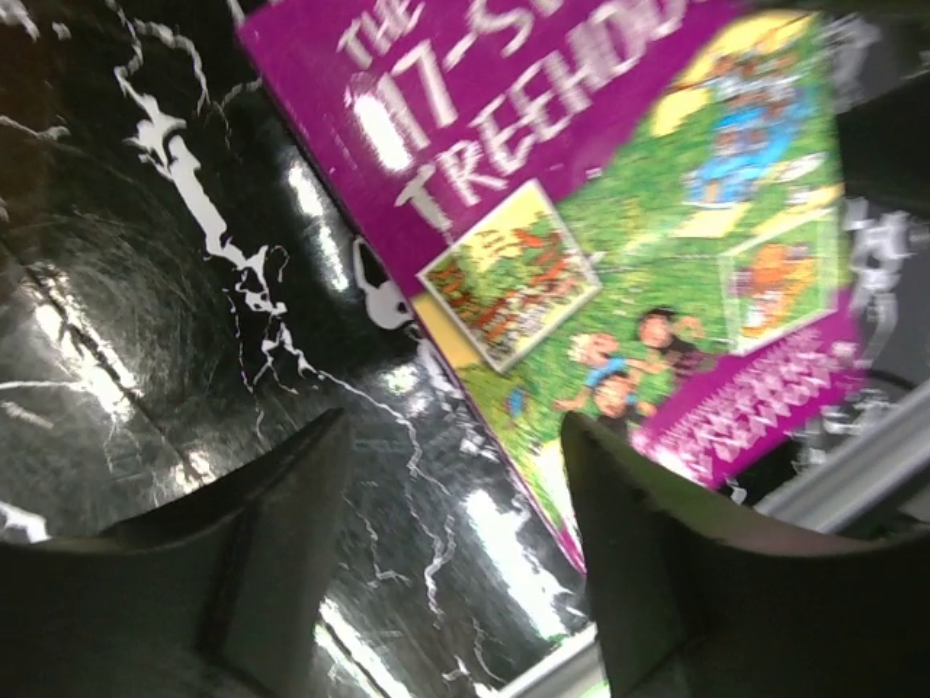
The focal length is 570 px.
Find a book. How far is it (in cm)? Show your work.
Position in the image: (592, 188)
Endpoints: (410, 301), (821, 35)
Size in pixels = sqrt((821 - 410)**2 + (301 - 35)**2) = 490 px
Physical size ~ 13.3 cm
Depth = focal length * physical size / size in pixels = 570 * 13.3 / 490 = 15.5 cm
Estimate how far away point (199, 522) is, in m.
0.077
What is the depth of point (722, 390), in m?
0.192
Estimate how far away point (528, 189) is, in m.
0.147
